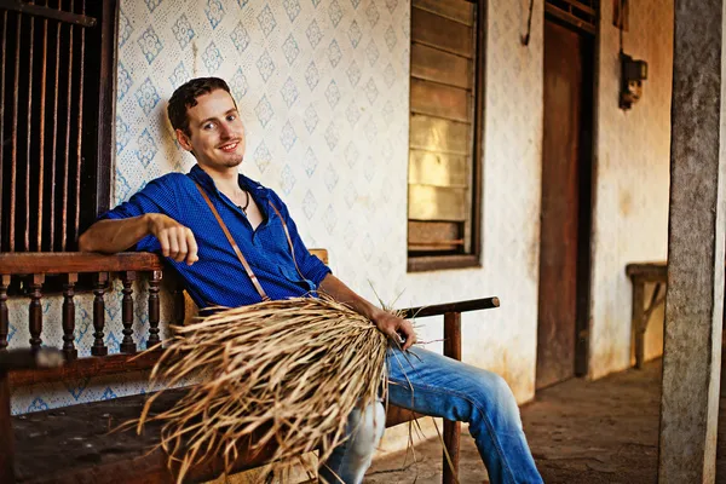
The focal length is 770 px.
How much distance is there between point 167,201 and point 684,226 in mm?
1693

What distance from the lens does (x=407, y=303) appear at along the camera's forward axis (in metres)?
3.70

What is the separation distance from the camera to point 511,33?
4.41 metres

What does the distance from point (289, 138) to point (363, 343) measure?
43.7 inches

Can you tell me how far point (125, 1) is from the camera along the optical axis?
2.41m

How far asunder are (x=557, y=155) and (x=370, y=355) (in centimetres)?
340

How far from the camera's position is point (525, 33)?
14.9 ft

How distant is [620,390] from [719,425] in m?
1.03

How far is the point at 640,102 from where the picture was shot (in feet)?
19.9

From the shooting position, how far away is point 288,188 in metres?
3.02

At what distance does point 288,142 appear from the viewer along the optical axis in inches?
118

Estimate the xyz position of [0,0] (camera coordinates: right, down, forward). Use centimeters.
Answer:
(-97, -65, 207)

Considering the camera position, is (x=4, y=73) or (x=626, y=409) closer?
(x=4, y=73)

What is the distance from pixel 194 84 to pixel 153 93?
0.17 m

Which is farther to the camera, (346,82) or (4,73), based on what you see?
(346,82)

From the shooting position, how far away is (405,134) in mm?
3662

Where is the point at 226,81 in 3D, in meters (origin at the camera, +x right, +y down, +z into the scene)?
(-0.48, -0.57, 2.75)

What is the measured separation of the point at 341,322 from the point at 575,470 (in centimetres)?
180

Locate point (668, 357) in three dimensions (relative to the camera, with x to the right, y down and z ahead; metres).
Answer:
(1.05, 0.40, 2.65)

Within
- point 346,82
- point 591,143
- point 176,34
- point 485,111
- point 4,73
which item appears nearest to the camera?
point 4,73

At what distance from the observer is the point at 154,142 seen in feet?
8.30

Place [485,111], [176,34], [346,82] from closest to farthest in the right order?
1. [176,34]
2. [346,82]
3. [485,111]

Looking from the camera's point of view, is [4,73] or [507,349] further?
[507,349]
